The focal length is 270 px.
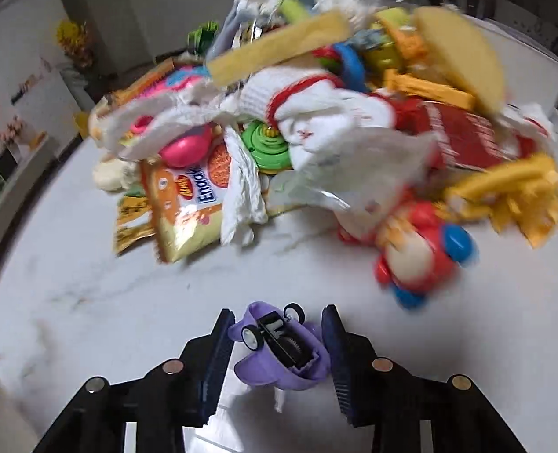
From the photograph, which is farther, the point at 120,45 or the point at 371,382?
the point at 120,45

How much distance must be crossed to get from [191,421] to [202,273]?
11.1cm

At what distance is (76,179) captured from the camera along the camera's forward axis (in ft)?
0.92

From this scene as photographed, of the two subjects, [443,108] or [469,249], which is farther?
[443,108]

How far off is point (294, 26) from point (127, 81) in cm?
388.0

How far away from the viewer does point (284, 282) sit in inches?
6.10

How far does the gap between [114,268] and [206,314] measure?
9.4 cm

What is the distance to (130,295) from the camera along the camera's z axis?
166 mm

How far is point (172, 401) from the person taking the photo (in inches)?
2.46

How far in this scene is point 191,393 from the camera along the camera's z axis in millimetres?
68

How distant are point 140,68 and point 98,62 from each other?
63.28 inches

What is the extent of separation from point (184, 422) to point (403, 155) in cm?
13.7

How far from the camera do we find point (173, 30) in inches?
106.72

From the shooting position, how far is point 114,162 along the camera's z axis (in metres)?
0.23

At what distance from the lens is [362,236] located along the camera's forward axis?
139mm

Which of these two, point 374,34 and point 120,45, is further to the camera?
point 120,45

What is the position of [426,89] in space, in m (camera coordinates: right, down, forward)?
(0.093, -0.089, 0.137)

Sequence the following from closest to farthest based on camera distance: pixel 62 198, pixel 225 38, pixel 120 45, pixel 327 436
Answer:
pixel 327 436
pixel 225 38
pixel 62 198
pixel 120 45

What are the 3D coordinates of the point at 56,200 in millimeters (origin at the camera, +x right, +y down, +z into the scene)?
(-295, -43, 267)

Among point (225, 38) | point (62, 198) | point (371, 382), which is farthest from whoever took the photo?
point (62, 198)

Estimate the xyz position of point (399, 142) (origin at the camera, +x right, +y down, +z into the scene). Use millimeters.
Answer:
(54, -39, 109)

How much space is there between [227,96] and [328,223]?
0.355ft

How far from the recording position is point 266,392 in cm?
11.9
